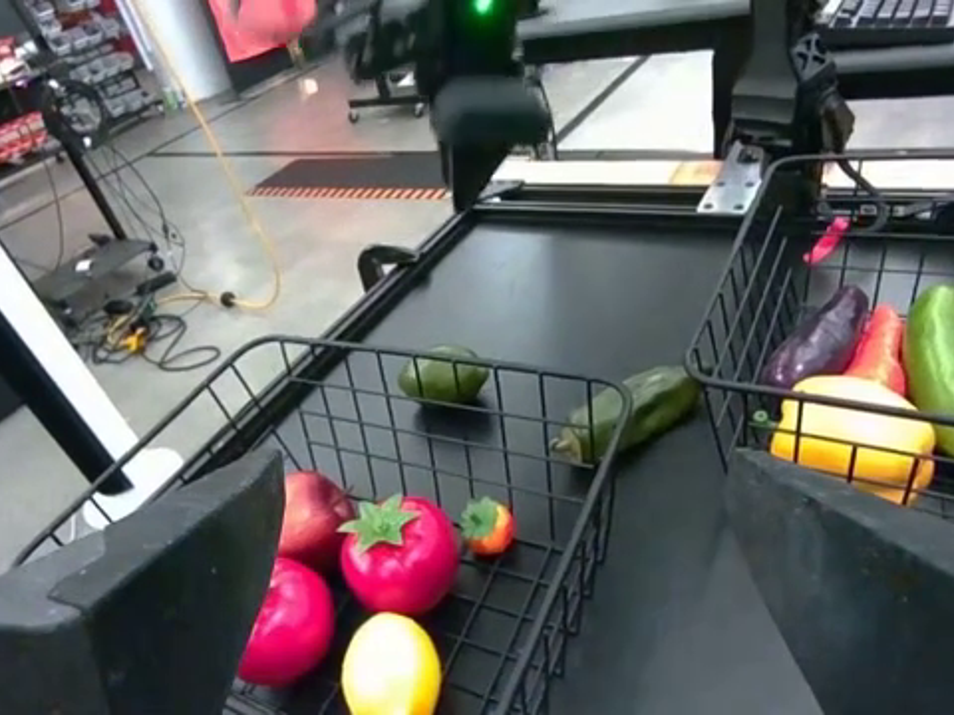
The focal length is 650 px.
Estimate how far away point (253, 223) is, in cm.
340.6
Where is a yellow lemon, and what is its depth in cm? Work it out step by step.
Pixel: (390, 678)
Opposite edges: (342, 664), (440, 664)
Size in pixels = 440 - 342 = 98 px
True size ≈ 5.1 cm
Distance from the camera = focal length * true size / size in pixels = 650 * 5.1 / 98 = 33.8 cm
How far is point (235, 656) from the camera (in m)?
0.088
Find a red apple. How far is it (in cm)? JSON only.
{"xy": [318, 507], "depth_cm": 41.2}
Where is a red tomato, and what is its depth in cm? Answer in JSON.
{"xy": [293, 632], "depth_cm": 35.1}
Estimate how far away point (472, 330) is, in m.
0.640
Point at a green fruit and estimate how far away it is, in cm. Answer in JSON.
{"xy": [951, 390], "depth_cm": 38.6}
